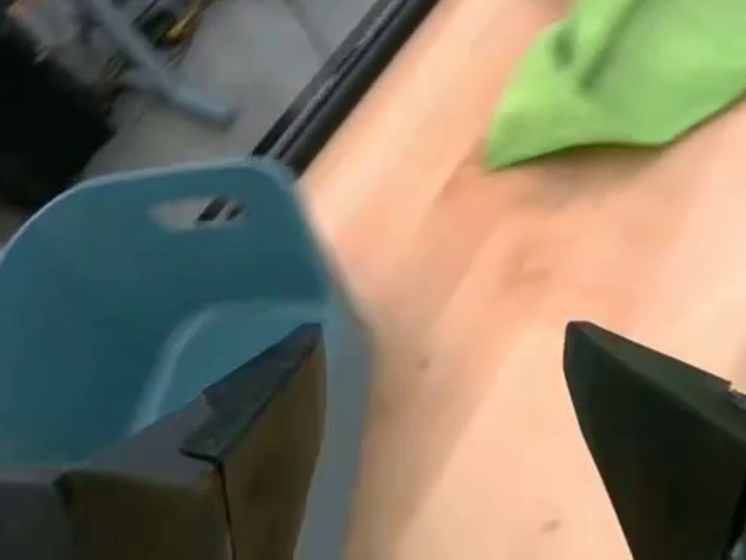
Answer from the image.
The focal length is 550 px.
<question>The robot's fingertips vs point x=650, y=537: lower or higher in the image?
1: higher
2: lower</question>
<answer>1</answer>
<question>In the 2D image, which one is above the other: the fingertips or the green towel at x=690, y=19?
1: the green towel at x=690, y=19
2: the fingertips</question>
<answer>1</answer>
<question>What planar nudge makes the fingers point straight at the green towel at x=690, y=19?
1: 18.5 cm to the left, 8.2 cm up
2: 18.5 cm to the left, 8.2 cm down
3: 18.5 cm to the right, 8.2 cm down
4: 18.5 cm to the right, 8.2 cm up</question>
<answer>4</answer>
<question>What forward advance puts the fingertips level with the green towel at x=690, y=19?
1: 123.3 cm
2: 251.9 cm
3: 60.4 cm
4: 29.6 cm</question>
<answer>4</answer>
